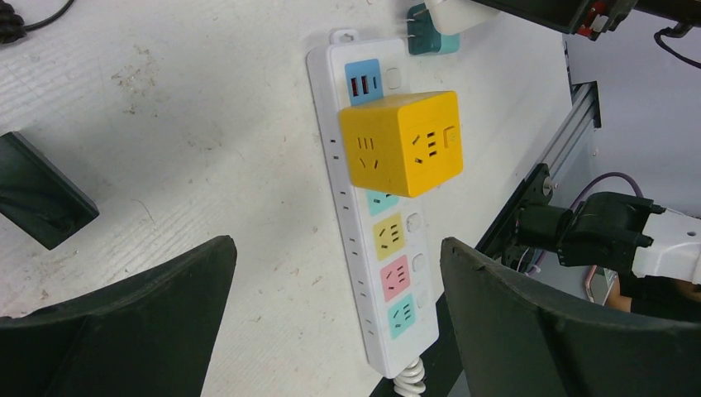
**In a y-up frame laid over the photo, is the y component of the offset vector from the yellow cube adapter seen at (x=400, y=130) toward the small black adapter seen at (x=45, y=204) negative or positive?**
negative

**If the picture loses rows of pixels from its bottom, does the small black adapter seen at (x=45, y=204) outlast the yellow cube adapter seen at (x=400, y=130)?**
no

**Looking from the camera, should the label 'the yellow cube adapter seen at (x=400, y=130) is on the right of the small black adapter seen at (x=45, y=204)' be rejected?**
no

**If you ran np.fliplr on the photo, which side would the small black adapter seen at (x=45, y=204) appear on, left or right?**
right

